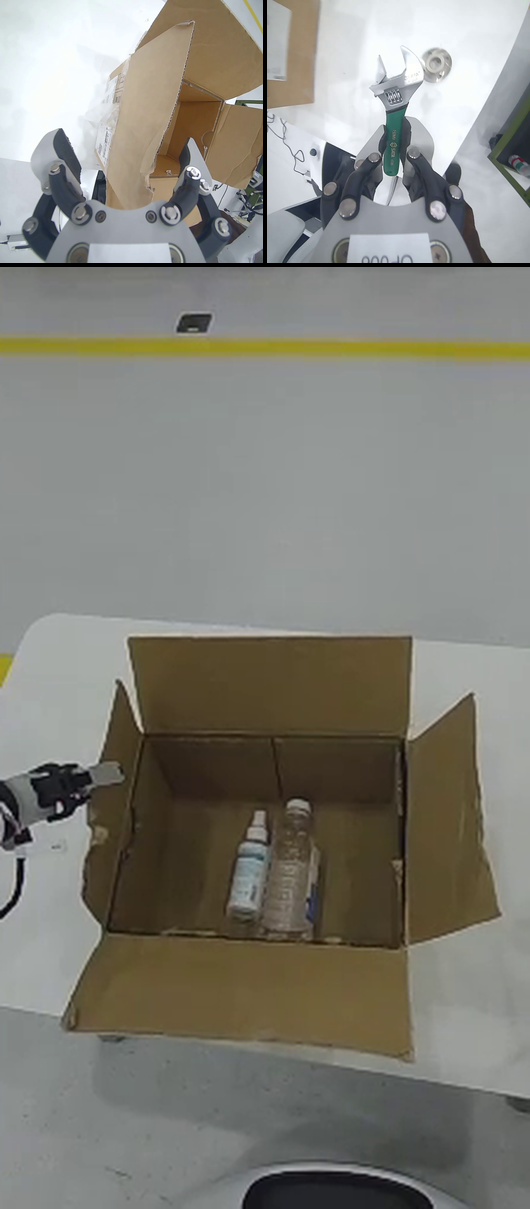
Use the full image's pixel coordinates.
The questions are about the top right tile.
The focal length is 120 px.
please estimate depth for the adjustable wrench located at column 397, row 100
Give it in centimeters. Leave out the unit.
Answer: 9.9
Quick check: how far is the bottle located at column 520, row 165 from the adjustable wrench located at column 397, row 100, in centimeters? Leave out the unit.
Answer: 83.2
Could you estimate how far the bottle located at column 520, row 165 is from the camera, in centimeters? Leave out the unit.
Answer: 59.2
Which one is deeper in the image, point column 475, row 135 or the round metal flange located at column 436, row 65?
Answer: point column 475, row 135
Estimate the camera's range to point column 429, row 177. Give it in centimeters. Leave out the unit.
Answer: 7.3
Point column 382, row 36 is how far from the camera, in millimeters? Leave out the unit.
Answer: 217
